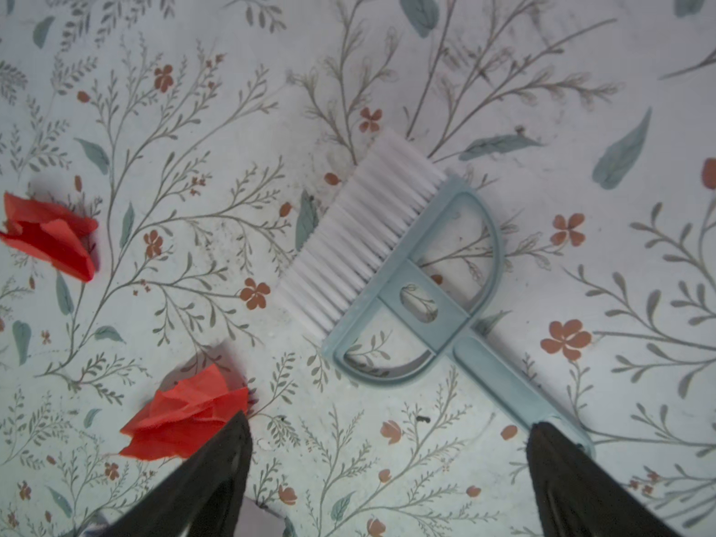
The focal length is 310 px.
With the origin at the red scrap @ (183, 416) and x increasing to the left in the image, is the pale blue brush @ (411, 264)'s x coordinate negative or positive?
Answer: Negative
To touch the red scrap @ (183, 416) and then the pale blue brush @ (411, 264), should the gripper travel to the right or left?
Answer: Right
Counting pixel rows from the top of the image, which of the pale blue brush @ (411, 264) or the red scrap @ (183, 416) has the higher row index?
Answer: The red scrap
